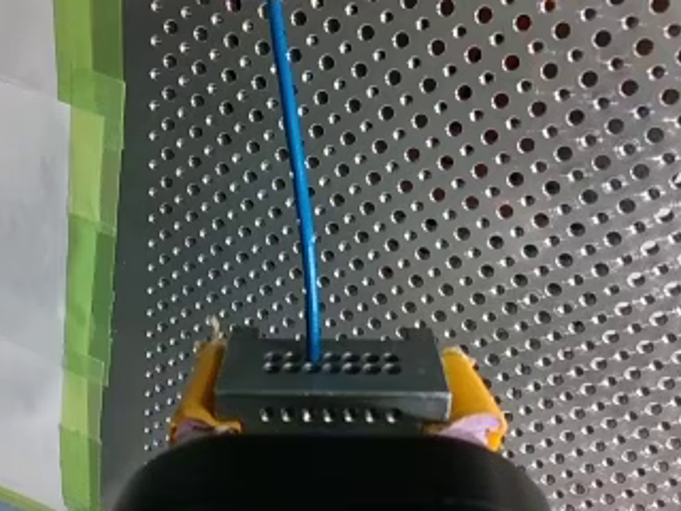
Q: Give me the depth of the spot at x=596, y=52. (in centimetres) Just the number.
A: 33.2
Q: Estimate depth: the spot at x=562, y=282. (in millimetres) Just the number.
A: 385
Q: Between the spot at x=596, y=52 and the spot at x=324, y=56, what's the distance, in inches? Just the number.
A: 5.7
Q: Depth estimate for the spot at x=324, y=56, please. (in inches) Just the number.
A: 14.6
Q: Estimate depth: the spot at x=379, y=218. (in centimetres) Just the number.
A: 40.2
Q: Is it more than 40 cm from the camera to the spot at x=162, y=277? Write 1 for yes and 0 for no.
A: 1
